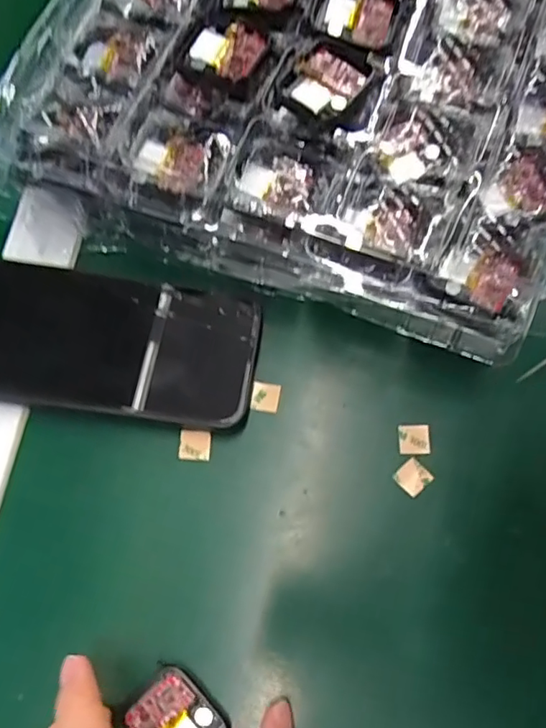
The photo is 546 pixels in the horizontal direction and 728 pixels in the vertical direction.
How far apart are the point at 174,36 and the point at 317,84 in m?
0.090

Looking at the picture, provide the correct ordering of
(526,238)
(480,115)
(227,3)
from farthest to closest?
(227,3), (480,115), (526,238)

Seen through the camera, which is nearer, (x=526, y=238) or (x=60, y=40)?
(x=526, y=238)

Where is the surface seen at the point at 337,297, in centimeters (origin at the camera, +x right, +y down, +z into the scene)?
(3.3, -2.4, 29.0)

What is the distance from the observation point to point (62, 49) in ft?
1.085

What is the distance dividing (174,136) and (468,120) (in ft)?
0.474

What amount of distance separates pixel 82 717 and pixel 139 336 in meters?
0.188

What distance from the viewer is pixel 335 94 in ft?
0.999

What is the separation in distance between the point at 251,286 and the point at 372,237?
0.068 meters

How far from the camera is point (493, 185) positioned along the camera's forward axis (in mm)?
290

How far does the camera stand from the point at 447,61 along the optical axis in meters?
0.326

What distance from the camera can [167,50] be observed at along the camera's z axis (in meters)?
0.336

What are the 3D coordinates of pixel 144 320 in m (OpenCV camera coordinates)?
(-0.066, -0.013, 0.304)

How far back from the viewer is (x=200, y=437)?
0.920 feet

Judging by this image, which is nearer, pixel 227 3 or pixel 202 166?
pixel 202 166

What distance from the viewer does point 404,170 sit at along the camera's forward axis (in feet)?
0.981

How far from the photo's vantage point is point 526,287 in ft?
0.864

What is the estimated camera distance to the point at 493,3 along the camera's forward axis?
343 millimetres

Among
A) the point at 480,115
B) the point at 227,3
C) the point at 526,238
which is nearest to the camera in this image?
the point at 526,238

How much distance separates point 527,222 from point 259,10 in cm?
17.2

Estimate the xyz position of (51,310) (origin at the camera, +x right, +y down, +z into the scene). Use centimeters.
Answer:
(-11.6, -1.9, 31.2)

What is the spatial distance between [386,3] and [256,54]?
74 millimetres
